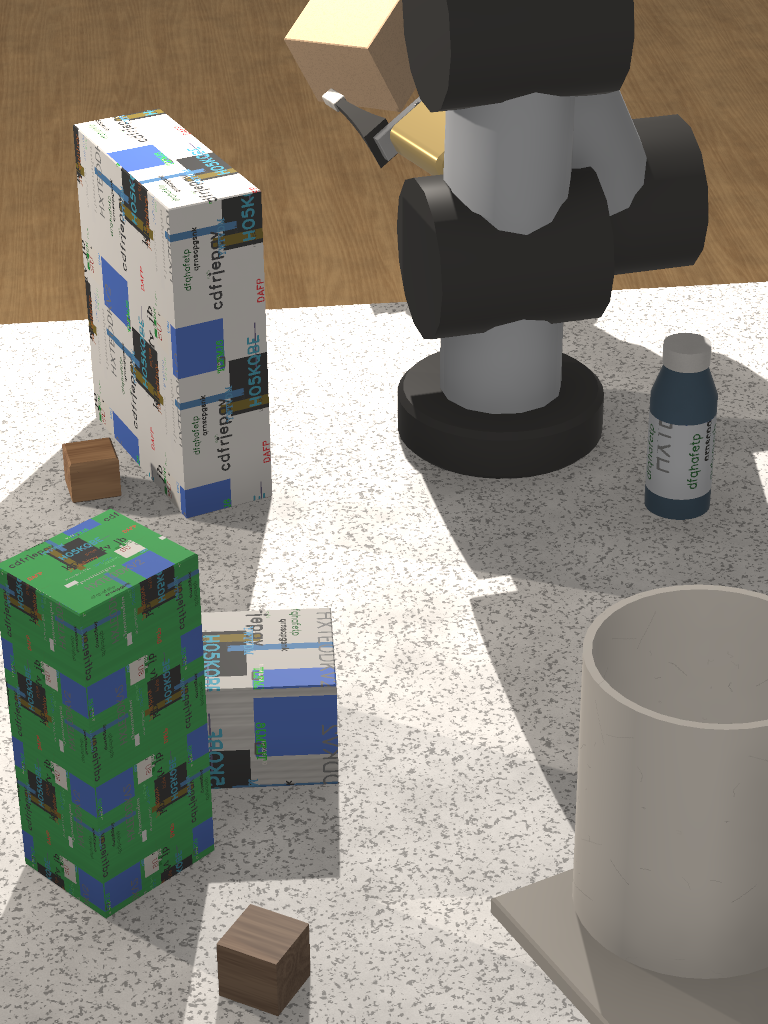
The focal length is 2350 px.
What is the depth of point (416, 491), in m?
1.536
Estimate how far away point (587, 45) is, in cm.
140.6
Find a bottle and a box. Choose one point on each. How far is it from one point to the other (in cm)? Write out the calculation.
Bottle: at (681, 430), depth ≈ 146.9 cm
Box: at (107, 708), depth ≈ 111.7 cm
Difference in the image plane ≈ 34.9 cm
Depth difference = 146.9 − 111.7 = 35.2 cm
Straight-line distance = √(difference in the image plane² + depth difference²) = √(34.9² + 35.2²) = 49.6 cm
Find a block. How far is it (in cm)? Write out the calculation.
Location: (263, 959)
Opposite edges: (248, 1005), (278, 913)
Span in the image = √((278 − 248)² + (1005 − 913)²) = 97 px
True span ≈ 4.5 cm
Distance from the camera = focal length × true span / span in the image = 2350 × 4.5 / 97 = 109.0 cm
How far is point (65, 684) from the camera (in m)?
1.112
